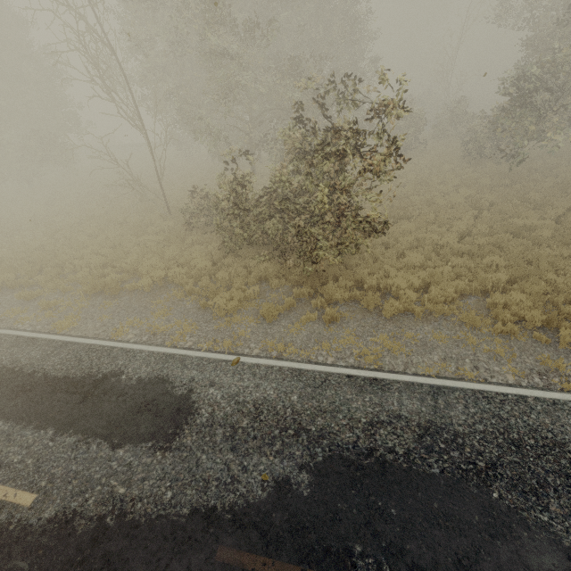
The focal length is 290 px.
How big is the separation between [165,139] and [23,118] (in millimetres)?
15684

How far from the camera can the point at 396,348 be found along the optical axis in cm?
733

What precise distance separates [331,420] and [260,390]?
1688mm

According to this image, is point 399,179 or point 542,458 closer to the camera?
point 542,458

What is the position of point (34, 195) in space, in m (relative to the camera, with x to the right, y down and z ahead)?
(-20.29, -7.24, 23.06)

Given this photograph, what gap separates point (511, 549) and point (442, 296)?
19.3 feet

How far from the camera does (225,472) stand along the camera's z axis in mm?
5102

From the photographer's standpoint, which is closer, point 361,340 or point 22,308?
point 361,340

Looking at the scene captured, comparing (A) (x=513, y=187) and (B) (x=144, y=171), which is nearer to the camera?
(A) (x=513, y=187)

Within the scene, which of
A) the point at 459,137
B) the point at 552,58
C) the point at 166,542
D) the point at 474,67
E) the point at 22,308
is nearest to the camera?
the point at 166,542

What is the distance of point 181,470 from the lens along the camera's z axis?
17.0 feet

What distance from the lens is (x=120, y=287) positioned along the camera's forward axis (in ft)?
35.3

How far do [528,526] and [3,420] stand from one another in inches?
397

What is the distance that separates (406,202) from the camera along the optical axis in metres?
14.3

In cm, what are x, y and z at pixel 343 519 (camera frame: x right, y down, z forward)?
(89, 362, 441)

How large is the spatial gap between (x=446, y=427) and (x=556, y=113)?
16.5 meters

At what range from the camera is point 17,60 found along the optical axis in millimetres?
20641

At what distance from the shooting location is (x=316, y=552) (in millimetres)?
4125

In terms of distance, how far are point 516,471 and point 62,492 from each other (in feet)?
25.6

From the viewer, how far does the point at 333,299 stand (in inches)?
350

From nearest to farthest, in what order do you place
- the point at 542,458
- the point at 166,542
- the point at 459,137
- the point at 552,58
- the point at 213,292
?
the point at 166,542 < the point at 542,458 < the point at 213,292 < the point at 552,58 < the point at 459,137

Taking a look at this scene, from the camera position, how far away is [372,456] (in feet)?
16.8

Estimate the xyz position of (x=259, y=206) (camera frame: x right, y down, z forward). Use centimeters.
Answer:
(-94, -283, 1022)
